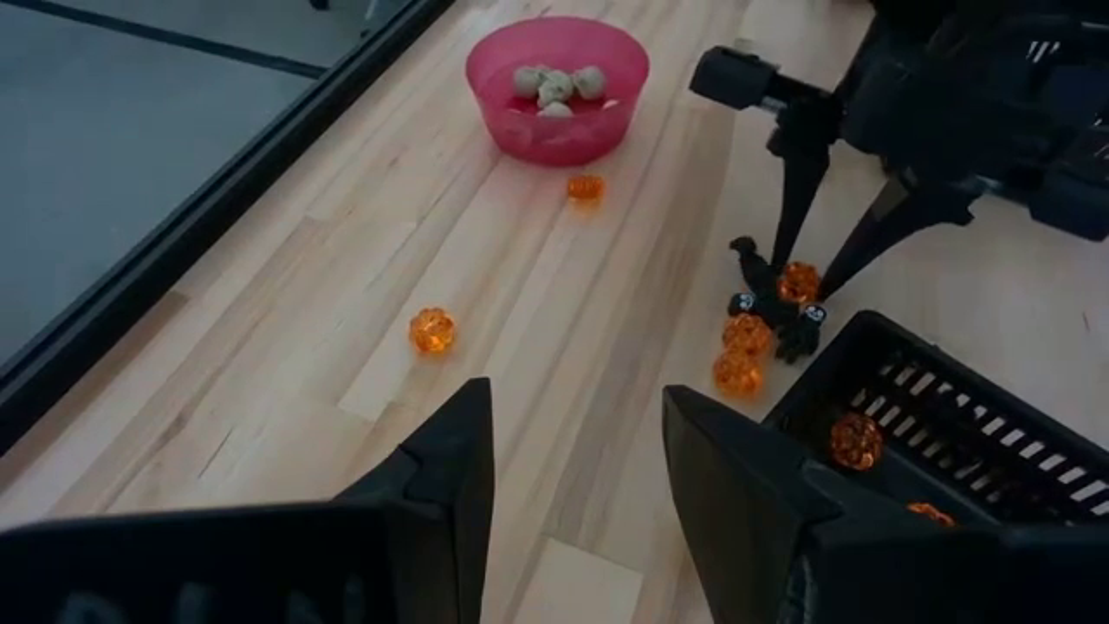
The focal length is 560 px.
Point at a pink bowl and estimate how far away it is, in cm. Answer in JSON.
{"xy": [564, 44], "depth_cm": 39.7}
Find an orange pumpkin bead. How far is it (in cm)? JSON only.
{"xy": [737, 373], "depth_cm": 27.2}
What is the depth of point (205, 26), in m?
2.11
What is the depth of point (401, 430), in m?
0.27
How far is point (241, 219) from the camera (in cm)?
34.8
